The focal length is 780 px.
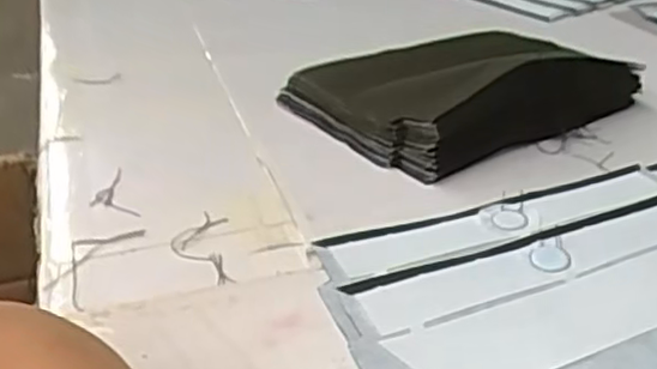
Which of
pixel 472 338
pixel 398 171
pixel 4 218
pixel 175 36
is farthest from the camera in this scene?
pixel 175 36

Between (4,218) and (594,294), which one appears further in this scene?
(4,218)

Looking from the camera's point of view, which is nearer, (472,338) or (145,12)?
(472,338)

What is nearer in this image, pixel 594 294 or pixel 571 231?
pixel 594 294

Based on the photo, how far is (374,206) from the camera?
1.883ft

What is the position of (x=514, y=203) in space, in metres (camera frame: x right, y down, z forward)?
(0.115, 0.011, 0.472)

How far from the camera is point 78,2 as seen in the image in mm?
942

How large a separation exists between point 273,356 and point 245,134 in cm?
29.4

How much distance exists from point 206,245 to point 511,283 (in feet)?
0.65

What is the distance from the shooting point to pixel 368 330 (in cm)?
38.0

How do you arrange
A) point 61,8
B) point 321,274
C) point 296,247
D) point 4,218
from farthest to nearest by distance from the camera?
1. point 61,8
2. point 4,218
3. point 296,247
4. point 321,274

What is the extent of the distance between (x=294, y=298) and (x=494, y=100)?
0.25 meters

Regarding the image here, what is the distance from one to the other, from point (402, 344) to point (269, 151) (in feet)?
1.11

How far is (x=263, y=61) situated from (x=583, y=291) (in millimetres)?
471

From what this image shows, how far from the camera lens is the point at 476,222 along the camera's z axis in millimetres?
463

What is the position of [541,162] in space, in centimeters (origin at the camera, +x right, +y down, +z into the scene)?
(16.5, -1.8, 59.0)

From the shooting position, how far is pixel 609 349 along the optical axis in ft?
1.17

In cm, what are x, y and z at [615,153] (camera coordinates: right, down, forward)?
(22.8, -2.5, 59.6)

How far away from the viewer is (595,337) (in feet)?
1.19

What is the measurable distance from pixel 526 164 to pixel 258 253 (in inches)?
8.85

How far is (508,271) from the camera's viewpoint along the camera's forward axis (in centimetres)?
41.6

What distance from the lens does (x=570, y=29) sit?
0.88 metres

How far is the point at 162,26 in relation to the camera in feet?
2.86
